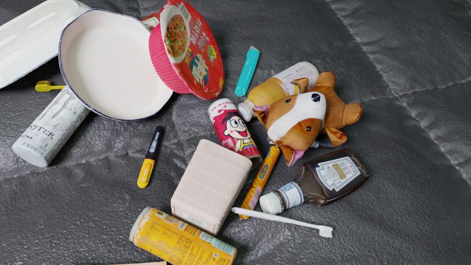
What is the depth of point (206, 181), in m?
0.48
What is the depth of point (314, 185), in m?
0.56
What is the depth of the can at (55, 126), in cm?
56.1
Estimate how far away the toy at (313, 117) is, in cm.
59.9
